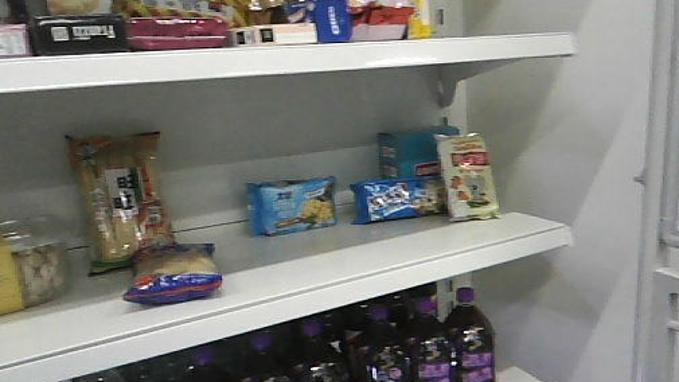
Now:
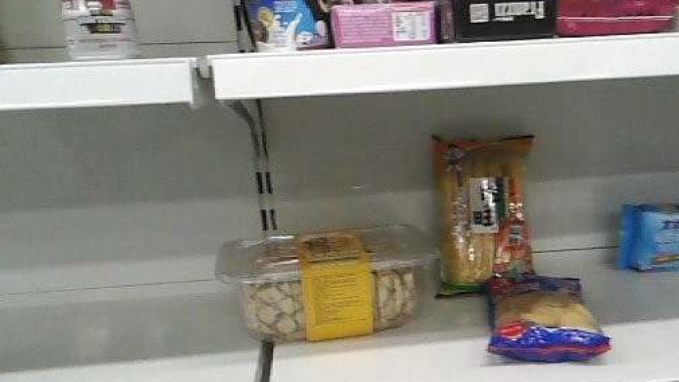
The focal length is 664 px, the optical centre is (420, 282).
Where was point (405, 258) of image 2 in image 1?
[44, 239]
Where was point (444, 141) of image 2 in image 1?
[76, 140]
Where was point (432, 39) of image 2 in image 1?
[28, 53]
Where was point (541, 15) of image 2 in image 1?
[112, 35]
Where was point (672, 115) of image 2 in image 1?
[275, 111]
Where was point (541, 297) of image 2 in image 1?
[173, 257]
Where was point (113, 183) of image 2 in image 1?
out of view
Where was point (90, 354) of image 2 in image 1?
out of view
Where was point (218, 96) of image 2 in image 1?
out of view
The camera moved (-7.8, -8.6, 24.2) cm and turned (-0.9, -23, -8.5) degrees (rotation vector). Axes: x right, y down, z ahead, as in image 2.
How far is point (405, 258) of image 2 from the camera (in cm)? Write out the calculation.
Match in image 1: (44, 239)
Lens distortion: small
Without the rotation = (44, 239) rotated by (0.9, 23, 8.5) degrees = (352, 204)
Disparity in y = 204 - 258 = -54 px
Pixels from centre = 204 - 282 = -78 px
Depth = (focal length * move down - pixels from centre * move ahead) / disparity = (664 * (-8.6) - (-78) * 24.2) / (-54) = (-5710.4 - (-1887.6)) / (-54) = -3822.8 / (-54) = 70.8 cm
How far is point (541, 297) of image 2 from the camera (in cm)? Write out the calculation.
Match in image 1: (173, 257)
Lens distortion: small
Without the rotation = (173, 257) rotated by (0.9, 23, 8.5) degrees = (456, 233)
Disparity in x = 456 - 541 = -85 px
Pixels from centre = 456 - 420 = 36 px
Depth = (focal length * move right - pixels from centre * move ahead) / disparity = (664 * (-7.8) - 36 * 24.2) / (-85) = (-5179.2 - 871.2) / (-85) = -6050.4 / (-85) = 71.2 cm
